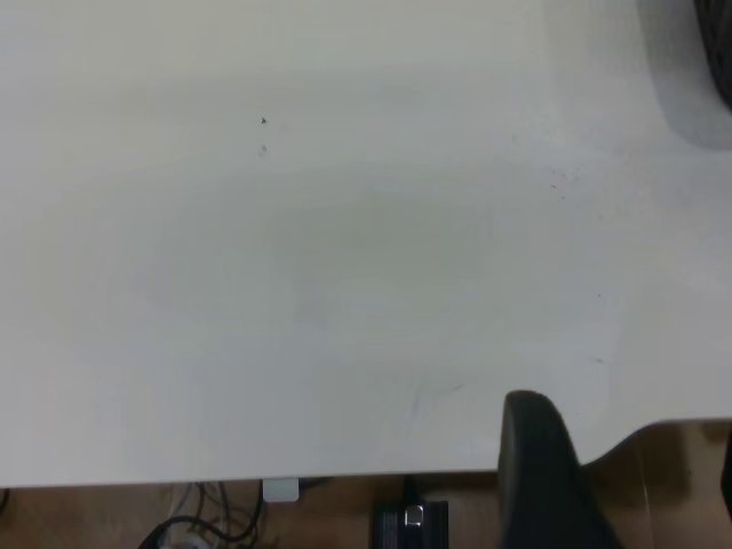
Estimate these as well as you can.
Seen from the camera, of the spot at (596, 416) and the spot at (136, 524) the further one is the spot at (136, 524).
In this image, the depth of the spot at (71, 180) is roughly 18.1 in.
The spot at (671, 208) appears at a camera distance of 17.4 in.
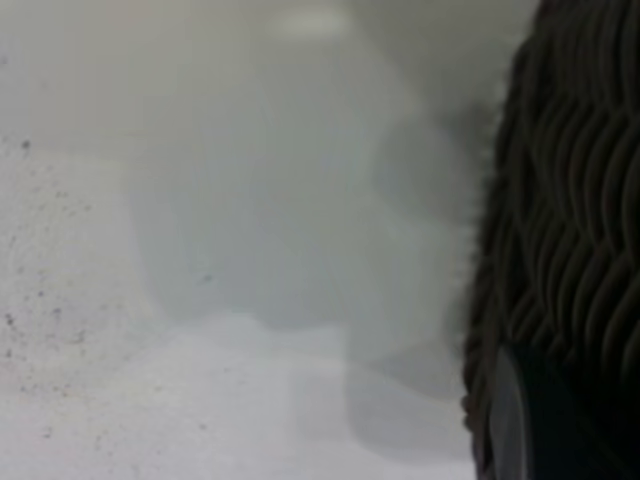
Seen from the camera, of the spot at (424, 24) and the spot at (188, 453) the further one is the spot at (188, 453).
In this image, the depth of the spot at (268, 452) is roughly 7.7 in.
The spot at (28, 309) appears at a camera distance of 6.2 in.
